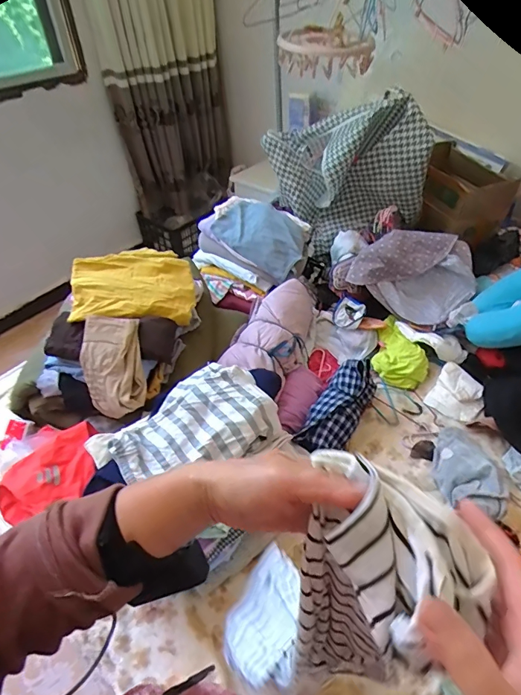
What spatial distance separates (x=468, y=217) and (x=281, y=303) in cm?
71.8

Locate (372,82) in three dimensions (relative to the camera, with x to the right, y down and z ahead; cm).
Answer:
(45.8, -108.2, 170.3)

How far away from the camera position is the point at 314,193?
142.1 cm

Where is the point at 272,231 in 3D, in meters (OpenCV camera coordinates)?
(0.035, -0.347, 1.249)

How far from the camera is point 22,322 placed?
1.915 meters

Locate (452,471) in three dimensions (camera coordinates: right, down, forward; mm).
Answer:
(405, 261, 878)

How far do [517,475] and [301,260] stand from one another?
2.588 feet

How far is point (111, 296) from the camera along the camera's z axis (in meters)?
0.936

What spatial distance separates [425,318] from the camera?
4.005ft

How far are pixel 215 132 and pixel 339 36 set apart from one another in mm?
1028

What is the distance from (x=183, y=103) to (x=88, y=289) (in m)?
1.492

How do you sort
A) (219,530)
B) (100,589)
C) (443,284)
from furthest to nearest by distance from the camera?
(443,284) → (219,530) → (100,589)

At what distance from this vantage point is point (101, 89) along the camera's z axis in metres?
1.632

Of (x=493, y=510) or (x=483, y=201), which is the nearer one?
(x=493, y=510)

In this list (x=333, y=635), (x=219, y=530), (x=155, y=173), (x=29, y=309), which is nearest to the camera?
(x=333, y=635)

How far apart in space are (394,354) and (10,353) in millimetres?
1647

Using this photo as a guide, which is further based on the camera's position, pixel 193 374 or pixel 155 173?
pixel 155 173

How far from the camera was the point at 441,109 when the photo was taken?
1548 millimetres

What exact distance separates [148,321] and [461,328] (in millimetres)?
818

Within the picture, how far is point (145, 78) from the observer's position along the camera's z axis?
69.79 inches

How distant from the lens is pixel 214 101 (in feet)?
6.961

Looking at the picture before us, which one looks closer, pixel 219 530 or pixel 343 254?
pixel 219 530

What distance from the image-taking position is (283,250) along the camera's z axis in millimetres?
1238
